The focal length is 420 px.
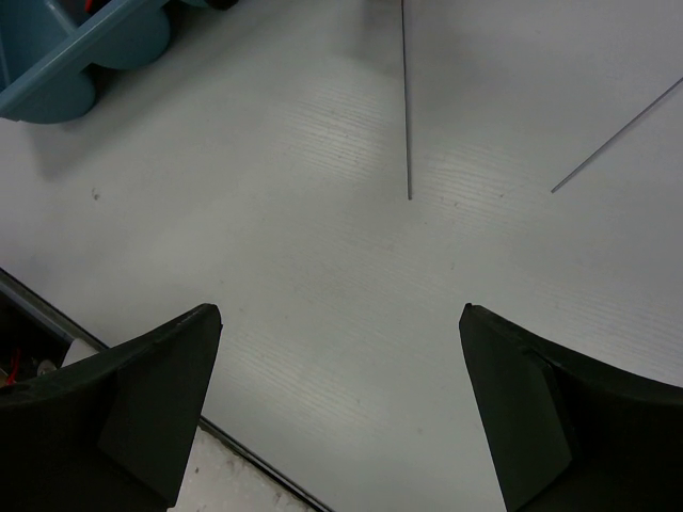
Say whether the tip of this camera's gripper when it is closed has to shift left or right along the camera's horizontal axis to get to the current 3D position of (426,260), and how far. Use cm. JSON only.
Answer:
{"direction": "right", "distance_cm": 7.2}

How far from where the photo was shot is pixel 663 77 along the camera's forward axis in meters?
0.30

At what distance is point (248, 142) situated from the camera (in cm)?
42.4

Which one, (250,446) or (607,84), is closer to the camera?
(607,84)

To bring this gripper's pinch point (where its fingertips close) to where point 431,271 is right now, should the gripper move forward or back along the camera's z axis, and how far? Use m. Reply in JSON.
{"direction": "forward", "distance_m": 0.190}

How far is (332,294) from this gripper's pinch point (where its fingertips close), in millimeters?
217

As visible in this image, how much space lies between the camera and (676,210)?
0.939ft

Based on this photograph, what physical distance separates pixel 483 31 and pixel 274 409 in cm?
37.2

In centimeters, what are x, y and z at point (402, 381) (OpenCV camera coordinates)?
(5.1, 10.1, 33.2)

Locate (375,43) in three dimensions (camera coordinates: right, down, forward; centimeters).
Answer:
(3.5, -19.7, 39.1)

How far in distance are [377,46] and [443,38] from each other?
0.06 metres

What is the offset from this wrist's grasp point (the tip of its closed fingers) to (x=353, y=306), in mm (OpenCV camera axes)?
(13, 24, 208)

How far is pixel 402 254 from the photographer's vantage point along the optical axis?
349 millimetres

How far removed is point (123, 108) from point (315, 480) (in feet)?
1.50

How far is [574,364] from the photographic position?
3.44 inches

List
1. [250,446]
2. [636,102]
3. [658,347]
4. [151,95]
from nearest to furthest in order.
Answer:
1. [658,347]
2. [636,102]
3. [250,446]
4. [151,95]

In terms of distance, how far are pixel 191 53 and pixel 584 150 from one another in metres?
0.41

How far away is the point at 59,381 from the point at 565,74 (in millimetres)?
377

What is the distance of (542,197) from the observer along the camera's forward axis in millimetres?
318

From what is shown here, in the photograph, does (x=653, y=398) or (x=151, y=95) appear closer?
(x=653, y=398)

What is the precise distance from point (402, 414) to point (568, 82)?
290mm

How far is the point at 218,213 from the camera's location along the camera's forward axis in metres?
0.42

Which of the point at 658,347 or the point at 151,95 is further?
the point at 151,95

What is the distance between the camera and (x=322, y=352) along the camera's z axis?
0.36 meters

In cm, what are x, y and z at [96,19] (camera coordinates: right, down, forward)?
(-22.9, -22.3, 39.4)

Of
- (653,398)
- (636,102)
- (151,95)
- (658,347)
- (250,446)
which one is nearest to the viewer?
(653,398)

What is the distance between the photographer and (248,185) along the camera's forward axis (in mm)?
415
